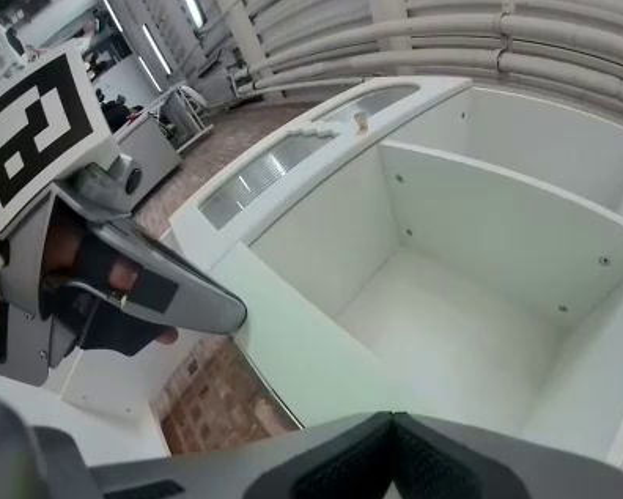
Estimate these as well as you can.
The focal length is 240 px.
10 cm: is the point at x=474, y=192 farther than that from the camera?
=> yep
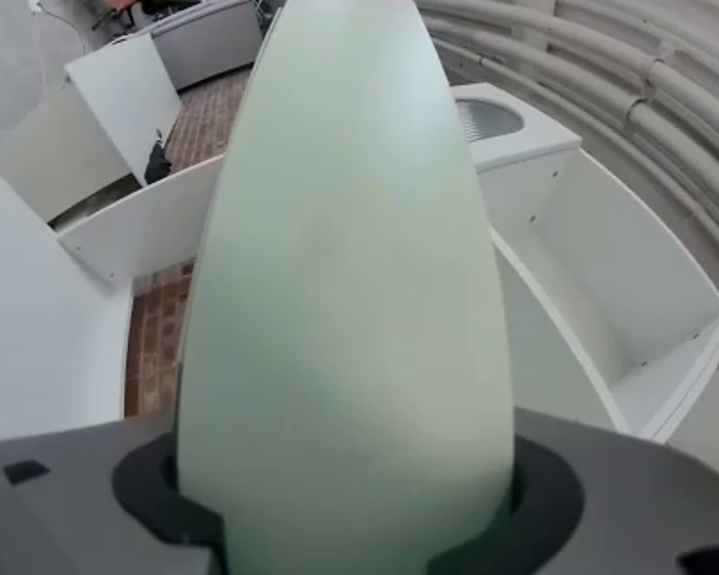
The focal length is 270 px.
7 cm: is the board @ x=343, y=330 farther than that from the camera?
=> nope
